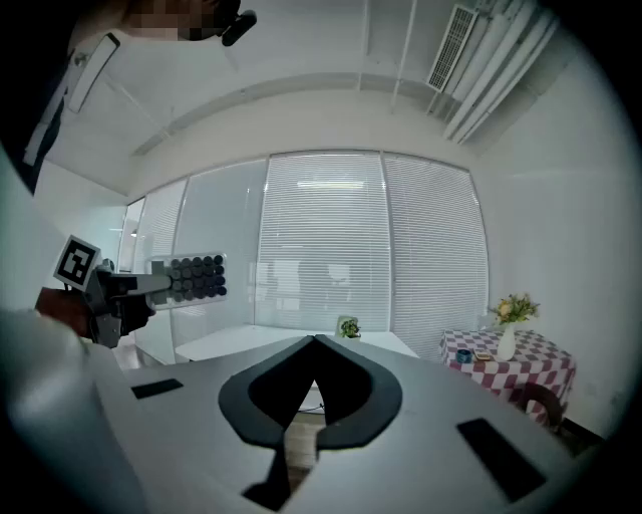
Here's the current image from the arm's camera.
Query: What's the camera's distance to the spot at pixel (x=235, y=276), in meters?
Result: 1.138 m
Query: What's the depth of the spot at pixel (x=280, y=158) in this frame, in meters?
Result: 1.256 m
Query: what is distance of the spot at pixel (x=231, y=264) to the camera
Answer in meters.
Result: 1.153 m
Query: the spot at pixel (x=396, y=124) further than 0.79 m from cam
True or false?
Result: true
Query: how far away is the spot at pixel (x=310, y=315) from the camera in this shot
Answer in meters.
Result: 1.067 m
